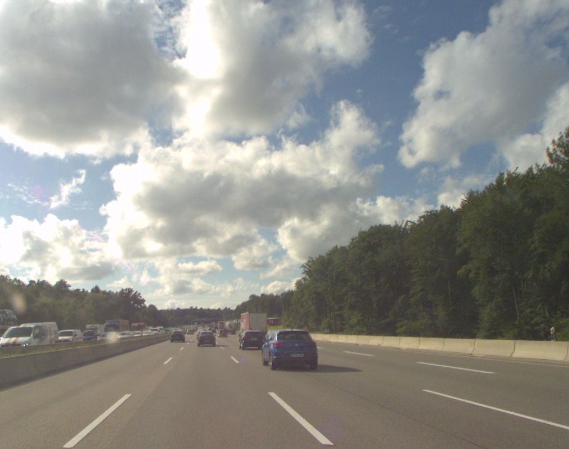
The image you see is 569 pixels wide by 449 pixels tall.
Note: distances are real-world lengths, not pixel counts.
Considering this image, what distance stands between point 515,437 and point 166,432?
4853 millimetres

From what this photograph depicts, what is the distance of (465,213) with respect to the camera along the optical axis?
3000 inches

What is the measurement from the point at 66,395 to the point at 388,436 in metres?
8.11

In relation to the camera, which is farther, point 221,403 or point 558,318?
point 558,318

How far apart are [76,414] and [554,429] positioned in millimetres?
7764

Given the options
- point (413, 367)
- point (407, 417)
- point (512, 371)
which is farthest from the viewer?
point (413, 367)

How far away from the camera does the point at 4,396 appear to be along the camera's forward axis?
37.5ft

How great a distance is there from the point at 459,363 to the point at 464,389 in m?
9.23

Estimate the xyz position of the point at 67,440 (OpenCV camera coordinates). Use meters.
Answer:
(-3.07, 2.96, 6.63)

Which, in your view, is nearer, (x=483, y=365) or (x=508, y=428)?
(x=508, y=428)

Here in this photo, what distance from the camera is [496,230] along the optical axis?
7824 centimetres

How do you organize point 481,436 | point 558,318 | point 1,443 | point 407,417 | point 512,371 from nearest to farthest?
point 1,443 → point 481,436 → point 407,417 → point 512,371 → point 558,318

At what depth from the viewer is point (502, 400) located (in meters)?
11.0

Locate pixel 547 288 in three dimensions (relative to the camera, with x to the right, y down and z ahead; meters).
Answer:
(31.79, 8.59, 71.43)

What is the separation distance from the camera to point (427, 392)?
488 inches

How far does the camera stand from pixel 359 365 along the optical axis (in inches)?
837

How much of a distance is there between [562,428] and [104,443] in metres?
6.62

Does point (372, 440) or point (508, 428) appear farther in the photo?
point (508, 428)

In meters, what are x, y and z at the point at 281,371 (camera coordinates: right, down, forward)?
(-0.19, 5.23, 18.56)

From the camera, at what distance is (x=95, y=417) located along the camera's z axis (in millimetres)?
8551

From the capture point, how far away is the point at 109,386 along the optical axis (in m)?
13.6

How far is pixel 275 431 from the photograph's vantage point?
750 centimetres

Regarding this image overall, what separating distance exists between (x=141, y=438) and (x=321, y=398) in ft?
17.7
